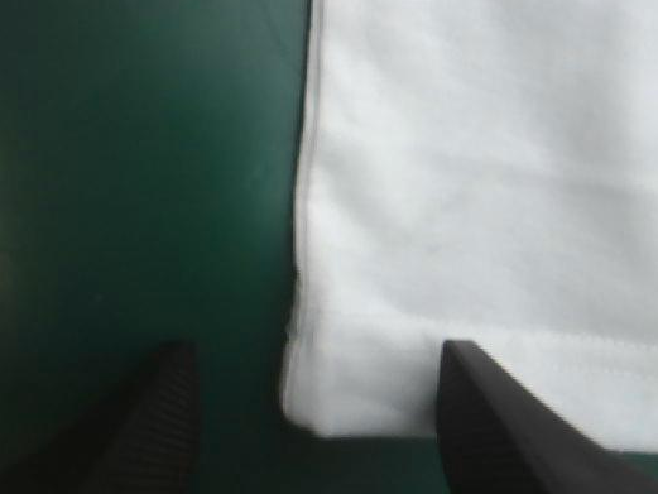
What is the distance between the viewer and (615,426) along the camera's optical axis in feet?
0.46

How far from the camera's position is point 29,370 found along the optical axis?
114 mm

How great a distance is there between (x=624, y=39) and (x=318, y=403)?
0.307ft

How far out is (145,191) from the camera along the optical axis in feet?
0.37

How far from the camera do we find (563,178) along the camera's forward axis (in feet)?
0.42

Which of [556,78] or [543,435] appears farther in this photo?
[556,78]

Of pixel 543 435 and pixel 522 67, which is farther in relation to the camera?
pixel 522 67

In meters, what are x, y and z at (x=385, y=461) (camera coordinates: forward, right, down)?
(0.133, 0.012, 0.045)

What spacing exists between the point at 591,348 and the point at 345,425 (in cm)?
5.5

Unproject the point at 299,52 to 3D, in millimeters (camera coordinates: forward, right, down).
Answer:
(113, -5, -36)

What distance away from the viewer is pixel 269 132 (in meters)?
0.12

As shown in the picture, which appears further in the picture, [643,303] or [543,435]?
[643,303]

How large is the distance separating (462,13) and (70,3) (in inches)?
2.77

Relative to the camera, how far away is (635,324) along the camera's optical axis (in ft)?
0.45

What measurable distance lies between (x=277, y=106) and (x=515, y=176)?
0.05m

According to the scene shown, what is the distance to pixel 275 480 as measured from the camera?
0.423 feet

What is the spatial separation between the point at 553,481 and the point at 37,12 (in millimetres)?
103

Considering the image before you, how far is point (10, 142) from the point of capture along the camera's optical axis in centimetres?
10.6

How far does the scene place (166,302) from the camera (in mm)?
116

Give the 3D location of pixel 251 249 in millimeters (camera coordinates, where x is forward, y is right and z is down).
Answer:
(118, -15, 0)

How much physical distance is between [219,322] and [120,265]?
2.1 centimetres
